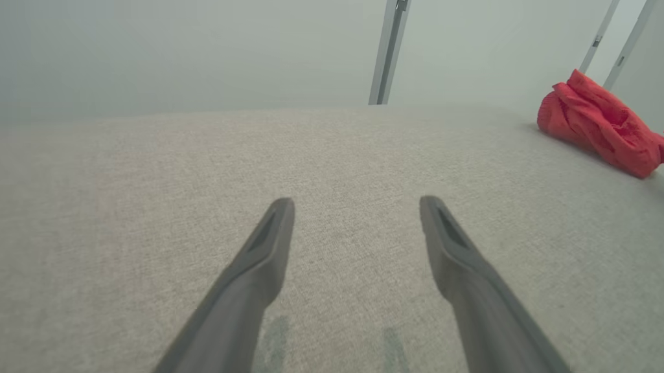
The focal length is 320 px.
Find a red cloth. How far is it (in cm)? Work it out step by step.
Position in the image: (585, 118)
Opposite edges: (550, 93), (655, 167)
Size in the image = sqrt((655 - 550)^2 + (167 - 93)^2) = 128 px
Real size ≈ 14.5 cm
Depth = focal length * real size / size in the image = 320 * 14.5 / 128 = 36.2 cm
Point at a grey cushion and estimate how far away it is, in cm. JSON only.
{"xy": [107, 208], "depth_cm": 16.3}
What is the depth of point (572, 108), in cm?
39.2
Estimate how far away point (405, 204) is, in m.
0.214
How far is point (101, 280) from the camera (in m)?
0.129
